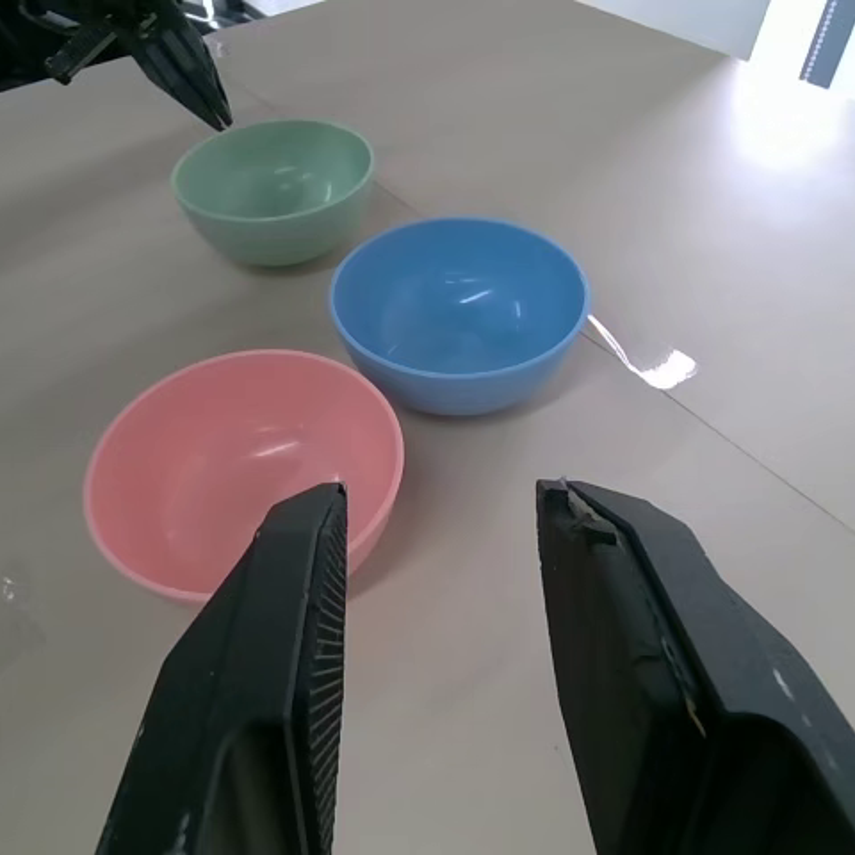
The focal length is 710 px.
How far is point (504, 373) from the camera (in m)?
0.313
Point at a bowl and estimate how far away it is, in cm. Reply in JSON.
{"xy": [273, 179], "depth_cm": 50.2}
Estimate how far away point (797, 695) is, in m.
0.058
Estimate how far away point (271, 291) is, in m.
0.451
